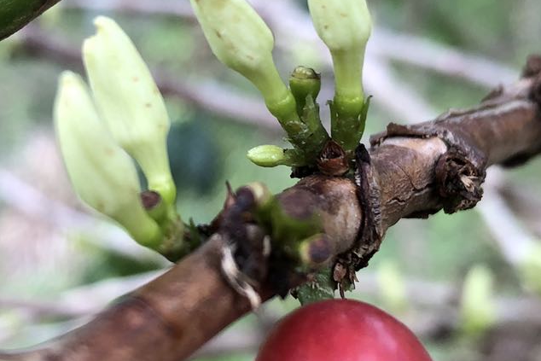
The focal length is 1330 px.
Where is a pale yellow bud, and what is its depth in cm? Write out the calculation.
Location: (130, 103)
Opposite edges: (95, 20), (171, 204)
Span in the image = sqrt((171 - 95)**2 + (204 - 20)**2) = 199 px
Actual span ~ 1.2 cm
Distance from the camera = focal length * actual span / span in the image = 1330 * 1.2 / 199 = 8.0 cm
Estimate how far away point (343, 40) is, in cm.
8.1
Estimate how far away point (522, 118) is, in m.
0.09
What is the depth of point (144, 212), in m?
0.08
